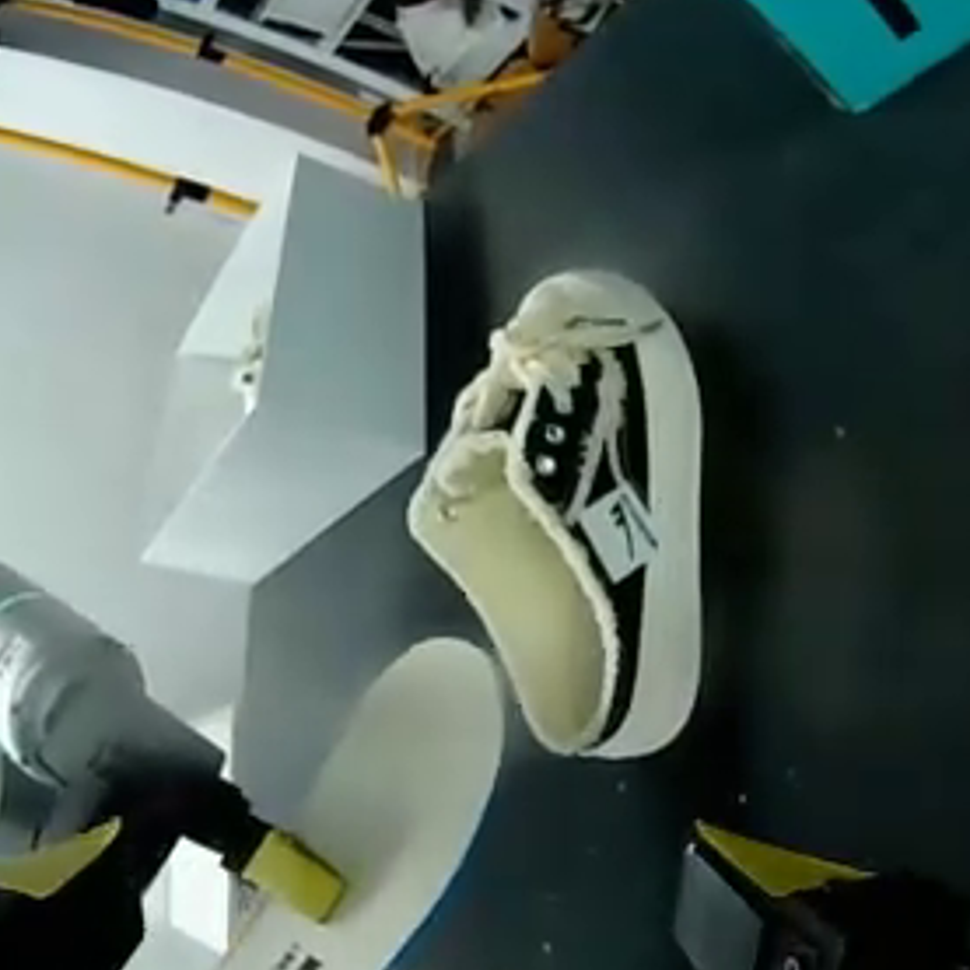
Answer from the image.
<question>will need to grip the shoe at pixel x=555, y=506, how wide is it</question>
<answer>13.5cm</answer>
